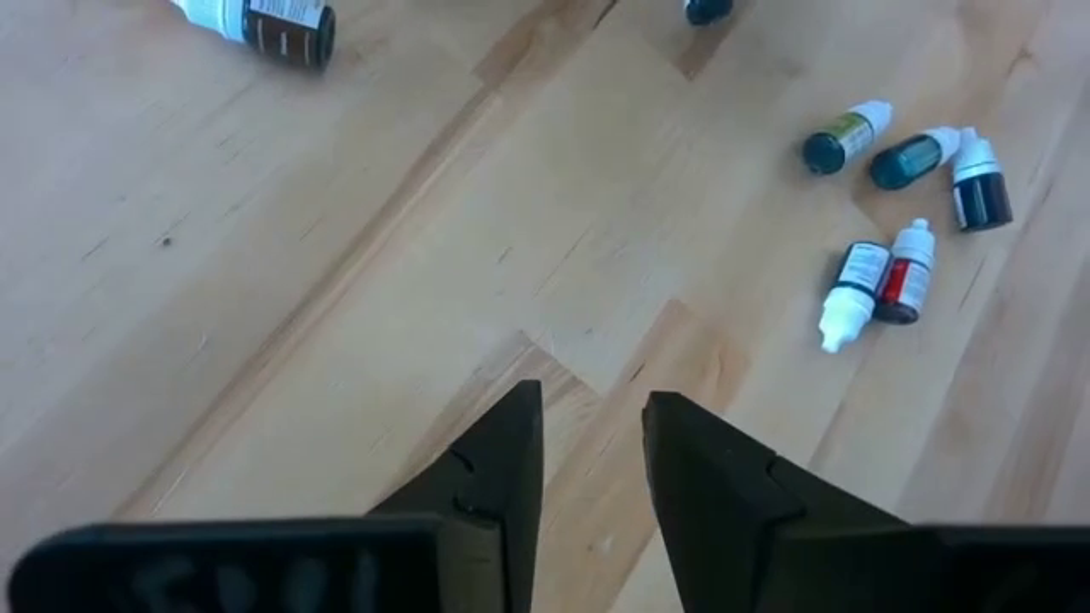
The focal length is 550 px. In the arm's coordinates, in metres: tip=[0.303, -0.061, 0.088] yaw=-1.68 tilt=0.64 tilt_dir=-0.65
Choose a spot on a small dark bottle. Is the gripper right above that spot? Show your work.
Small dark bottle: pixel (981, 203)
Where the gripper would land: (492, 412)
Error right in the picture ≈ 0.220 m
Error up in the picture ≈ 0.095 m
Picture right, in the arm's axes = (cos(yaw), sin(yaw)) = (cos(-1.68), sin(-1.68)) = (-0.109, -0.994)
Picture up, in the arm's axes = (-sin(yaw), cos(yaw)) = (0.994, -0.109)
Move = error right × picture right + error up × picture up = 0.220 × (-0.109, -0.994) + 0.095 × (0.994, -0.109) = (0.070, -0.229) m
Target = tip + move = (0.303, -0.061) + (0.070, -0.229) = (0.373, -0.290) m
Length of the move = √(0.070² + (-0.229)²) = 0.239 m
Lined up (within 0.02 m)? 0.239 ≥ 0.02, so no
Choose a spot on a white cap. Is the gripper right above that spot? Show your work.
White cap: pixel (975, 160)
Where the gripper would land: (492, 412)
Error right in the picture ≈ 0.217 m
Error up in the picture ≈ 0.114 m
Picture right, in the arm's axes = (cos(yaw), sin(yaw)) = (cos(-1.68), sin(-1.68)) = (-0.109, -0.994)
Picture up, in the arm's axes = (-sin(yaw), cos(yaw)) = (0.994, -0.109)
Move = error right × picture right + error up × picture up = 0.217 × (-0.109, -0.994) + 0.114 × (0.994, -0.109) = (0.090, -0.228) m
Target = tip + move = (0.303, -0.061) + (0.090, -0.228) = (0.393, -0.289) m
Length of the move = √(0.090² + (-0.228)²) = 0.245 m
Lined up (within 0.02 m)? 0.245 ≥ 0.02, so no
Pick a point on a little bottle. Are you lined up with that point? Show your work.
Little bottle: pixel (849, 303)
Where the gripper would land: (492, 412)
Error right in the picture ≈ 0.137 m
Error up in the picture ≈ 0.042 m
Picture right, in the arm's axes = (cos(yaw), sin(yaw)) = (cos(-1.68), sin(-1.68)) = (-0.109, -0.994)
Picture up, in the arm's axes = (-sin(yaw), cos(yaw)) = (0.994, -0.109)
Move = error right × picture right + error up × picture up = 0.137 × (-0.109, -0.994) + 0.042 × (0.994, -0.109) = (0.027, -0.141) m
Target = tip + move = (0.303, -0.061) + (0.027, -0.141) = (0.330, -0.202) m
Length of the move = √(0.027² + (-0.141)²) = 0.144 m
Lined up (within 0.02 m)? 0.144 ≥ 0.02, so no
